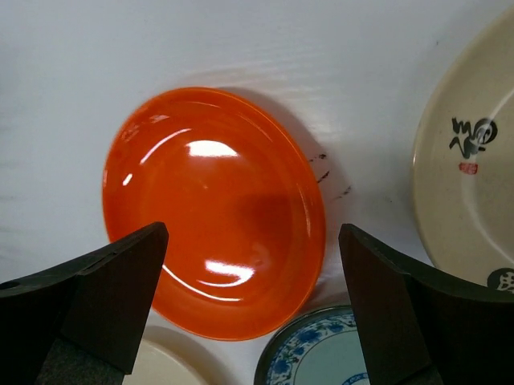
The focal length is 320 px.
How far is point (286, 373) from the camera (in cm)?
18.9
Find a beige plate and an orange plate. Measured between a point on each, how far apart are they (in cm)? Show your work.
Beige plate: pixel (463, 172), depth ≈ 13.8 cm
Orange plate: pixel (201, 162), depth ≈ 18.9 cm
Offset in the image plane ≈ 12.6 cm
Depth offset = 18.9 - 13.8 = 5.1 cm
Total distance = √(offset in the image plane² + depth offset²) = √(12.6² + 5.1²) = 13.6 cm
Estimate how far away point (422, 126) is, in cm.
13.5
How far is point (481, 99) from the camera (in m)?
0.130
